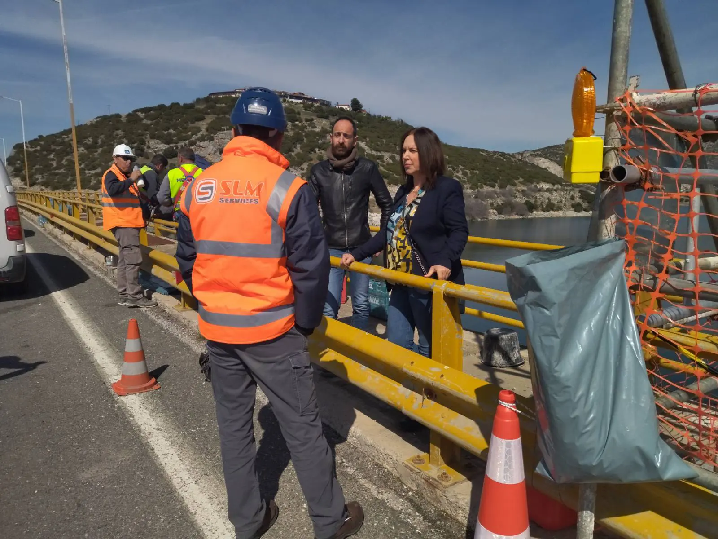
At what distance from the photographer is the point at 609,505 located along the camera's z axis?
2.00m

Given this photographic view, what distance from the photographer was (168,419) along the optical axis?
3.99m

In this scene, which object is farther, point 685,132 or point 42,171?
point 42,171

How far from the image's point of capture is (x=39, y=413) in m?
4.13

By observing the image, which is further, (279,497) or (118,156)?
(118,156)

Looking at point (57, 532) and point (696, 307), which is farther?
point (57, 532)

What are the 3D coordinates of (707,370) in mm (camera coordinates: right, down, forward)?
(1665, 483, 2525)

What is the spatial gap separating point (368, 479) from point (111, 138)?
69.5 meters

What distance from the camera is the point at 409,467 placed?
9.95 ft

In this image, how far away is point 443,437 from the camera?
285 centimetres

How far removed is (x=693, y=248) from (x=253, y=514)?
2.34m

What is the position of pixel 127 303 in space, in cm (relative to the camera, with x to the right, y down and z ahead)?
(-326, 48, 746)

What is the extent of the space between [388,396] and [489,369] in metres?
1.97

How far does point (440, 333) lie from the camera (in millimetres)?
2871

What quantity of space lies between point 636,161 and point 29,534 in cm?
338

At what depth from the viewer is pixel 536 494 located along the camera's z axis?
2.45 metres

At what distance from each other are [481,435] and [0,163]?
8.09 metres

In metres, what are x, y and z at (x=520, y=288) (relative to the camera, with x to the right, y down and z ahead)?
(0.55, 0.06, 1.80)

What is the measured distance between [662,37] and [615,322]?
5.89 ft

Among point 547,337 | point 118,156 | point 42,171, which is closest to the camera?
point 547,337

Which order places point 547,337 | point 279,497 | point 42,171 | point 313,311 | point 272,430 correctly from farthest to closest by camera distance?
point 42,171, point 272,430, point 279,497, point 313,311, point 547,337

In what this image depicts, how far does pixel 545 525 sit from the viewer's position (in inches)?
96.9

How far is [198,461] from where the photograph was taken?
338cm
